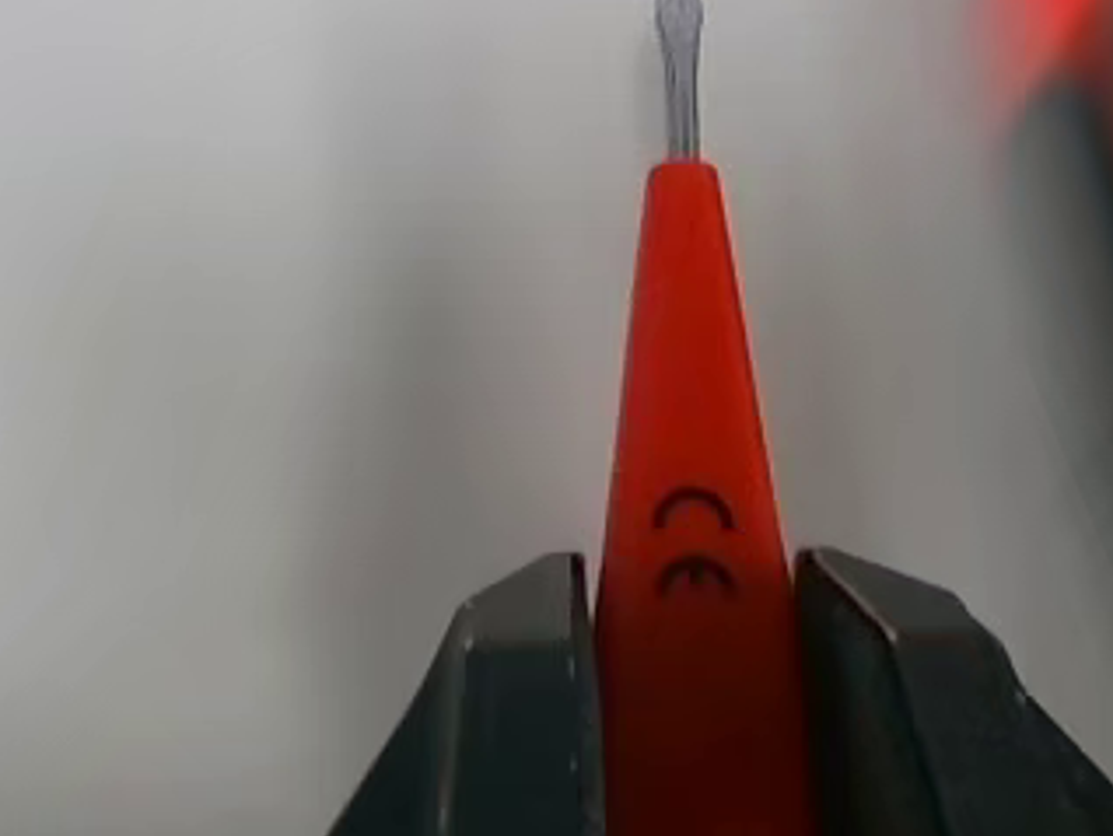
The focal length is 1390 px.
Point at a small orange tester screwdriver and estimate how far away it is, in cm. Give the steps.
Position in the image: (687, 386)
Edges: (596, 645), (796, 645)
Apparent size = 796 - 596 = 200 px
Actual size ~ 1.3 cm
Distance from the camera = focal length * actual size / apparent size = 1390 * 1.3 / 200 = 9.0 cm
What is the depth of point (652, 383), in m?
0.100
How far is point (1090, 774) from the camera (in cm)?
7.0
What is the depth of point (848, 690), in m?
0.080
